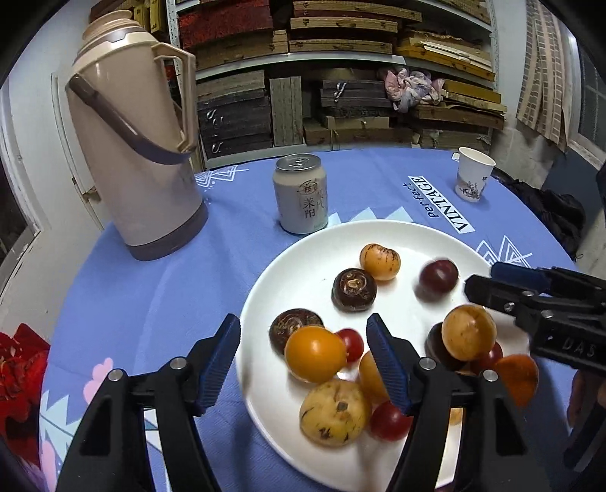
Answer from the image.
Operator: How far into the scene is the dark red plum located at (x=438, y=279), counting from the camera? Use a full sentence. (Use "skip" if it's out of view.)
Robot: Relative to the camera, the dark red plum located at (x=438, y=279) sits at a depth of 182 mm.
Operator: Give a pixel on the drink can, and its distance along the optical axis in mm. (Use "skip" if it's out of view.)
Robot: (x=301, y=199), 260 mm
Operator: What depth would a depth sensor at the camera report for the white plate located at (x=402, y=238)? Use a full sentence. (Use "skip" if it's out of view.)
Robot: In this image, the depth of the white plate located at (x=402, y=238) is roughly 245 mm.
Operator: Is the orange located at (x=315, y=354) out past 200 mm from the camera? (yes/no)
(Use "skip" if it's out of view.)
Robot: No
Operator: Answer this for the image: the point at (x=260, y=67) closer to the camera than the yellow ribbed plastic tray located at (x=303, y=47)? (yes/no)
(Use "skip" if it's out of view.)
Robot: skip
